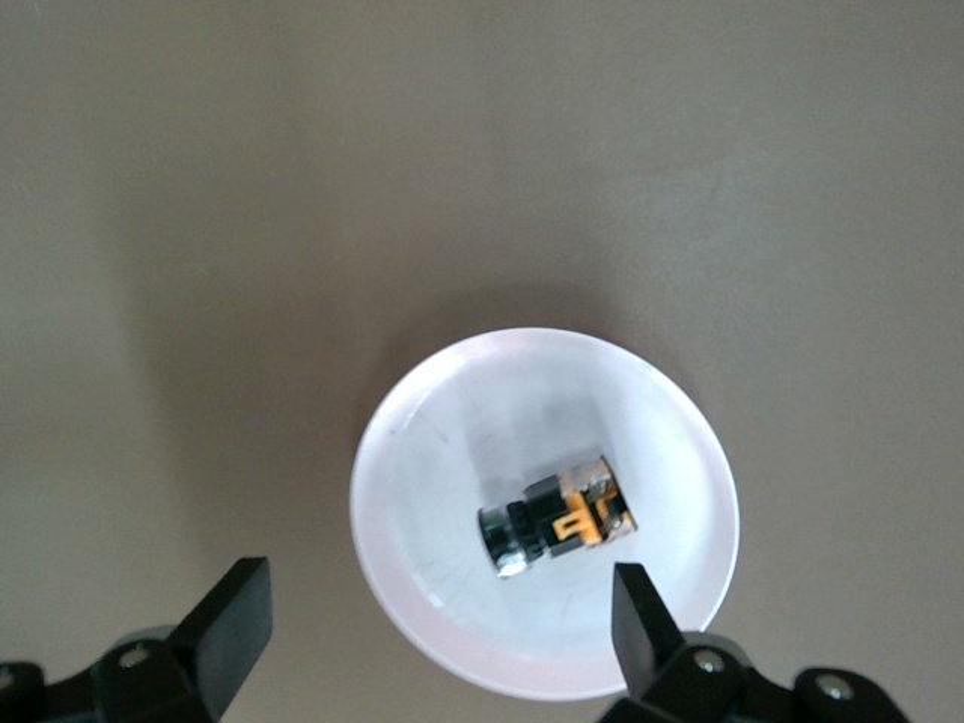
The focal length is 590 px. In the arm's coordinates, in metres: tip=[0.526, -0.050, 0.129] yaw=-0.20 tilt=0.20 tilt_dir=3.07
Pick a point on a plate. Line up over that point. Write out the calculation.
Plate: at (509, 407)
Spot straight below the gripper: (514, 446)
Offset right in the picture ≈ -0.002 m
Offset up in the picture ≈ 0.020 m
Picture right, in the arm's axes = (cos(yaw), sin(yaw)) = (cos(-0.20), sin(-0.20)) = (0.980, -0.199)
Picture up, in the arm's axes = (-sin(yaw), cos(yaw)) = (0.199, 0.980)
Move = offset right × picture right + offset up × picture up = -0.002 × (0.980, -0.199) + 0.020 × (0.199, 0.980) = (0.002, 0.020) m
Goal = tip + move = (0.526, -0.050) + (0.002, 0.020) = (0.528, -0.030) m
Length of the move = √(0.002² + 0.020²) = 0.02010 m
Already lined up (within 0.02 m)? 0.02010 ≥ 0.02, so no
